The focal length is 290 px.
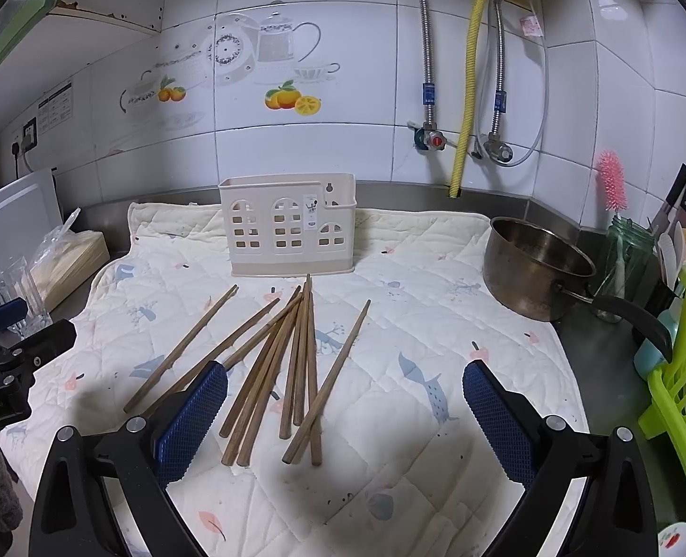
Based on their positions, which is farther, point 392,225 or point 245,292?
point 392,225

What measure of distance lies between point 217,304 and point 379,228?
1.009ft

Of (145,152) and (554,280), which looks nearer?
(554,280)

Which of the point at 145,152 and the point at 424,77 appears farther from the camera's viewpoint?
the point at 145,152

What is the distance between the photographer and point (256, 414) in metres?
0.224

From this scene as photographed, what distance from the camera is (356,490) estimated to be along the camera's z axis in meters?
0.172

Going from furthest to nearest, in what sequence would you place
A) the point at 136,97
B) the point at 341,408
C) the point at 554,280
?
1. the point at 136,97
2. the point at 554,280
3. the point at 341,408

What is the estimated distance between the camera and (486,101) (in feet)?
1.385

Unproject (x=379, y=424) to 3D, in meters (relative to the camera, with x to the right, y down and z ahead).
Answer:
(0.031, 0.125, 0.224)

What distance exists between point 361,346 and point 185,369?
194 mm

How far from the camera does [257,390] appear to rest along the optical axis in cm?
24.7

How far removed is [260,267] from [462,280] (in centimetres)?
31.3

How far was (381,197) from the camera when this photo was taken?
0.514 meters

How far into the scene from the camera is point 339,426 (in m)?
0.223

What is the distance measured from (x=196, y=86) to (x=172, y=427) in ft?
1.881

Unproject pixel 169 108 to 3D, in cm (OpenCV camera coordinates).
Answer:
(-33.8, -33.3, 42.0)

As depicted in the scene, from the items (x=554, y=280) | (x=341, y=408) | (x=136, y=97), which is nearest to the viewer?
(x=341, y=408)

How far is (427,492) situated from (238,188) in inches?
15.66

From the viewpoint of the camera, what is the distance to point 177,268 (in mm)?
444

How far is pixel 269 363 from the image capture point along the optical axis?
277 mm

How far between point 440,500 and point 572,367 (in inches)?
9.76

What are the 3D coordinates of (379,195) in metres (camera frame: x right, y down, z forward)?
(0.066, -0.151, 0.511)

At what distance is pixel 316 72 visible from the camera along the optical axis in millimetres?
414
